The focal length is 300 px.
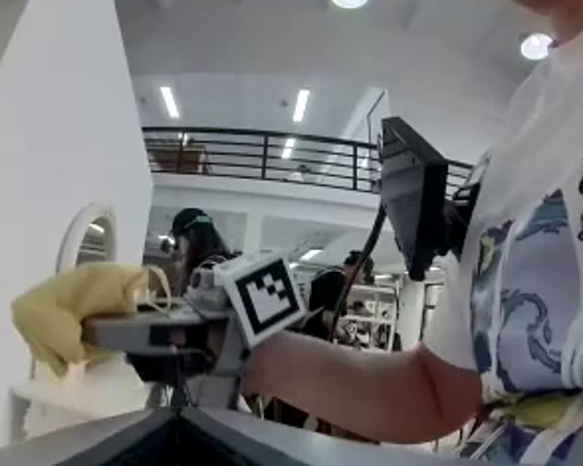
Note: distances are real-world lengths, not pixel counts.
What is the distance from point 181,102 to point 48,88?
14.906 feet

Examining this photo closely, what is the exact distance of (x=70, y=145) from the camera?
104.0 centimetres

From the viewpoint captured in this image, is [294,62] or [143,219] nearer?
[143,219]

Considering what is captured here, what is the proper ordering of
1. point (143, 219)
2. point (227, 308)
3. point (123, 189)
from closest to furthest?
1. point (227, 308)
2. point (123, 189)
3. point (143, 219)

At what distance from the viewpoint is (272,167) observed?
4.756 meters

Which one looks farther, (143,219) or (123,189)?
(143,219)

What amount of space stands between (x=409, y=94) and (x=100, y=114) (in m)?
5.133

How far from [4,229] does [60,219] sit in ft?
1.141

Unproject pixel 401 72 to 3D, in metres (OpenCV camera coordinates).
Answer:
(1.887, -2.551, 4.822)

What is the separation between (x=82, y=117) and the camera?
1.118 metres

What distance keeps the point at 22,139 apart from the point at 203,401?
3.444 feet

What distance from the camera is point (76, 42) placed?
0.971 meters

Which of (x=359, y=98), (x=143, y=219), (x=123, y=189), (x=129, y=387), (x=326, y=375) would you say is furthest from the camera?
(x=359, y=98)

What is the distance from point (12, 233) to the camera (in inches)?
27.66

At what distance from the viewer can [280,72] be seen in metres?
4.718

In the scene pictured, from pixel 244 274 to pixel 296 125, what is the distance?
5715mm

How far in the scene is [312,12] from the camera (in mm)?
4082

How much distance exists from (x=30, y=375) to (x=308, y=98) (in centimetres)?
539.7

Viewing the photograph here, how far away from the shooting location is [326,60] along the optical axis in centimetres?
464.2

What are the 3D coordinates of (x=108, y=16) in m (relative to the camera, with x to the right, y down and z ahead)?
(-0.863, -1.204, 1.222)

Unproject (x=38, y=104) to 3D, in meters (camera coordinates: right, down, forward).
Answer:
(-0.856, -0.506, 0.781)

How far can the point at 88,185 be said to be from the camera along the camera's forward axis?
1233 mm

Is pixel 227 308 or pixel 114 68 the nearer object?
pixel 227 308
